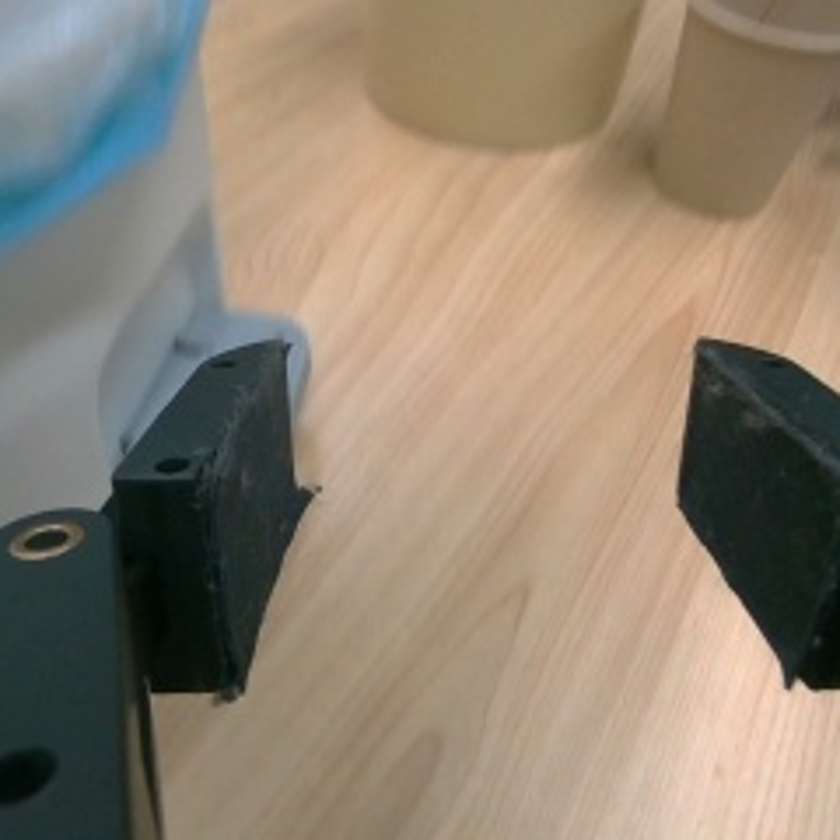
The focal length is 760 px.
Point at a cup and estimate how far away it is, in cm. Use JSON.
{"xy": [768, 50], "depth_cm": 27.8}
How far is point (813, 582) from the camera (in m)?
0.080
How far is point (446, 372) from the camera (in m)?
0.265
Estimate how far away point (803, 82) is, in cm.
28.6
